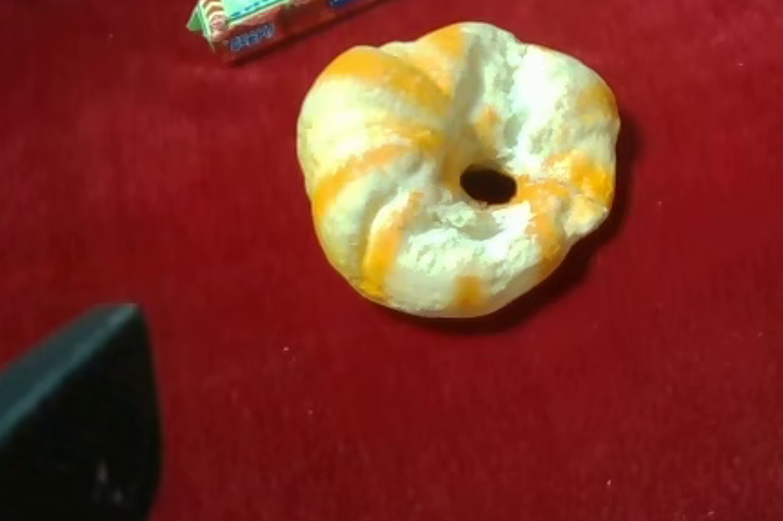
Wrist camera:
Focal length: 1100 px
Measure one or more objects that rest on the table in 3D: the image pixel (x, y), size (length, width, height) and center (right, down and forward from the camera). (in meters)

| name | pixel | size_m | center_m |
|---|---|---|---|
| yellow donut bread | [387, 135] | [0.101, 0.087, 0.051] | [0.026, -0.030, 0.348] |

